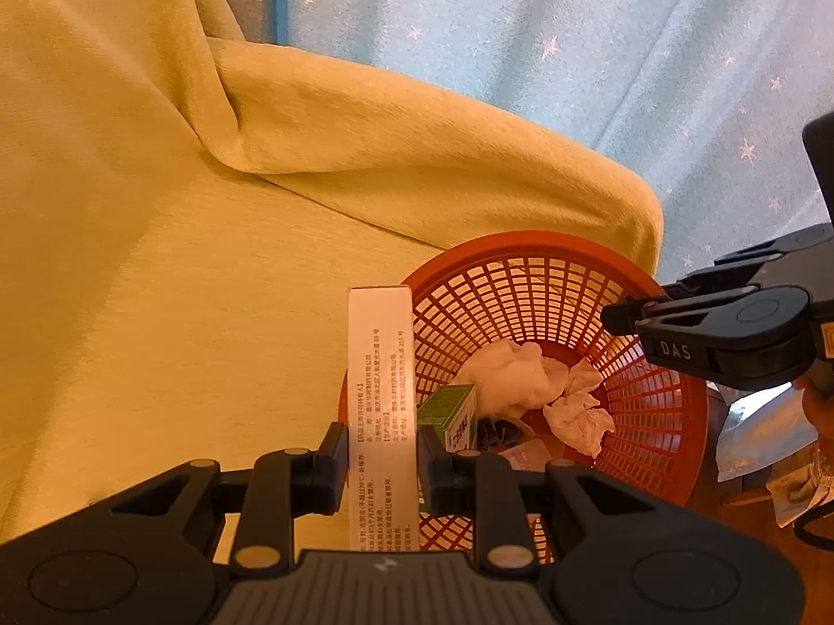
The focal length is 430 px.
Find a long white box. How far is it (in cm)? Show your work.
Pixel: (382, 356)
Endpoints: (348, 419), (415, 418)
Size in pixels = √((415 − 348)² + (419 − 418)²) = 67 px
Physical size ≈ 2.2 cm
Depth = focal length × physical size / size in pixels = 430 × 2.2 / 67 = 14.1 cm
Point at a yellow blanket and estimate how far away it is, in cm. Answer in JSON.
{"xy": [163, 202], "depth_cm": 45.4}
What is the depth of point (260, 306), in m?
0.436
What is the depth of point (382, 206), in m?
0.502
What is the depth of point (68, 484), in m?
0.306
